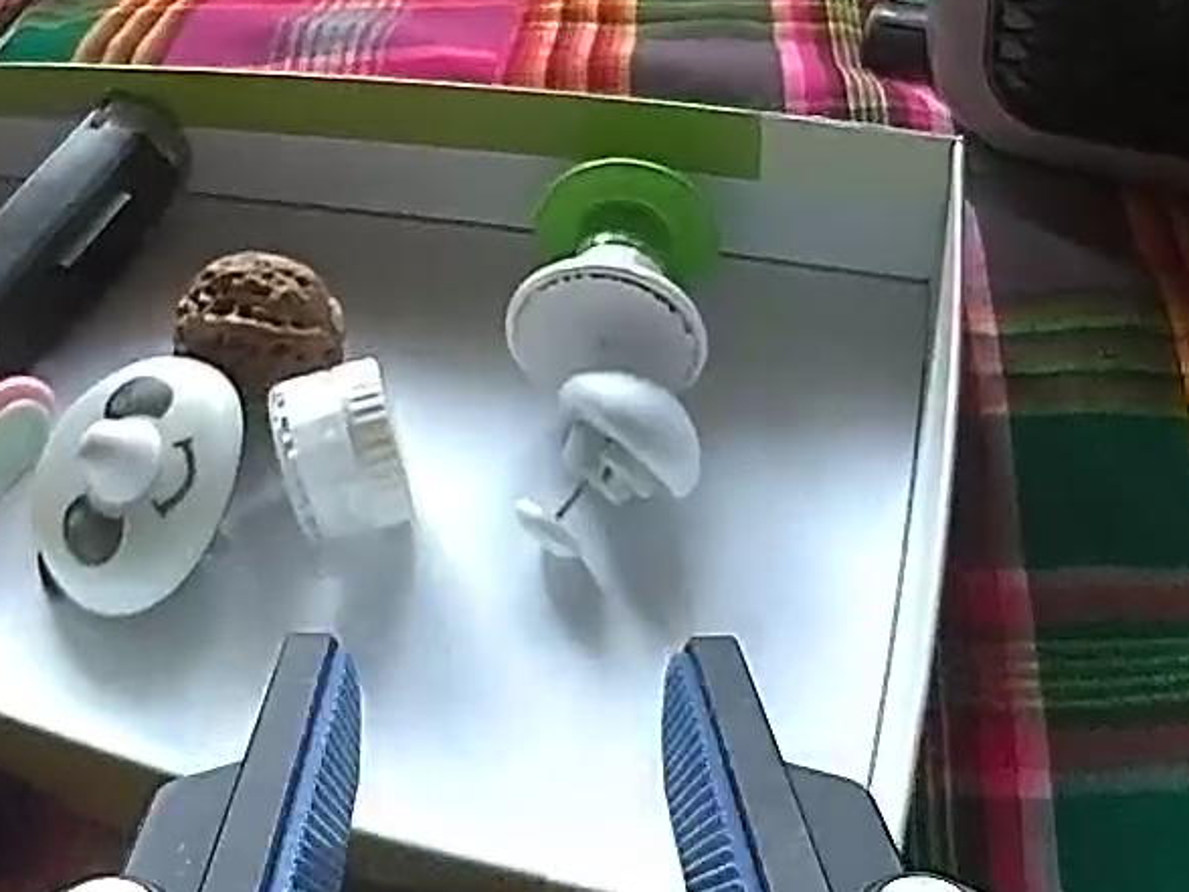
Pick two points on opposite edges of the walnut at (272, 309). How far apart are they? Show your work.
True size ≈ 2.3 cm
Endpoints: (227, 374), (304, 265)
Apparent size = √((304 − 227)² + (374 − 265)²) = 133 px
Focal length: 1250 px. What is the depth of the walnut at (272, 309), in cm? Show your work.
Distance = focal length × true size / apparent size = 1250 × 2.3 / 133 = 21.6 cm
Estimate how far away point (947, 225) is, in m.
0.202
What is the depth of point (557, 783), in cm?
17.0
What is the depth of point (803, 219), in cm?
23.0
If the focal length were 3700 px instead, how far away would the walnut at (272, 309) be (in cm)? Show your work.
Distance = focal length × true size / apparent size = 3700 × 2.3 / 133 = 64.0 cm
